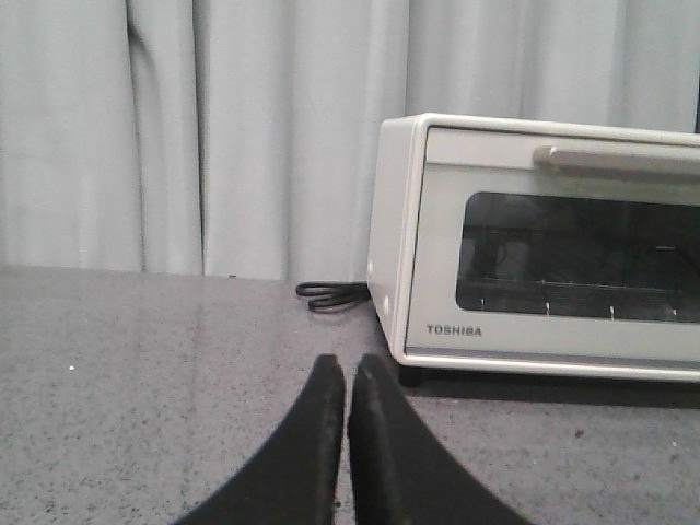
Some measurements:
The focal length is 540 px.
The z-distance from the camera to point (668, 366) is 40 centimeters.
Point (278, 206) has a depth from the camera of 67 centimeters.
In this image, the depth of point (135, 486) is roughly 29 centimeters.
